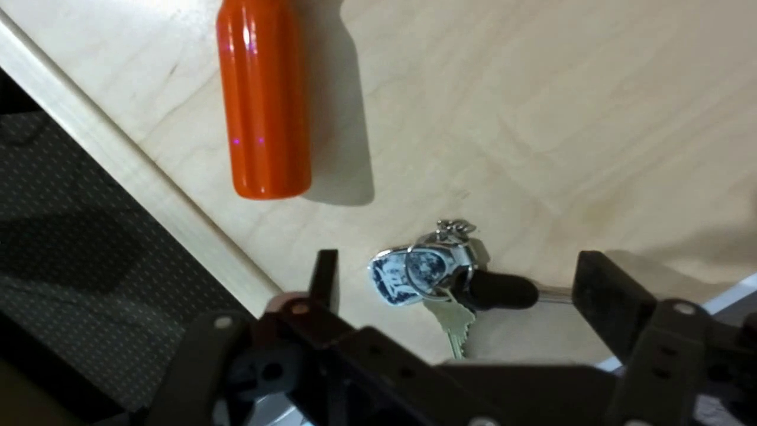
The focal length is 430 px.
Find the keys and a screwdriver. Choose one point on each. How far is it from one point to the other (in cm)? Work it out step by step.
Keys: at (434, 273), depth ≈ 17.8 cm
Screwdriver: at (266, 106), depth ≈ 14.0 cm
Gap in the image plane ≈ 8.4 cm
Depth gap = 17.8 - 14.0 = 3.8 cm
Distance = sqrt(gap in the image plane^2 + depth gap^2) = sqrt(8.4^2 + 3.8^2) = 9.2 cm
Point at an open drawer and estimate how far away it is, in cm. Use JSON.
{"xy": [562, 148], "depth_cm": 16.3}
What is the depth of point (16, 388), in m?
1.08
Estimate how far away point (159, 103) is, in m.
0.18
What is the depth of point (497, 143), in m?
0.17
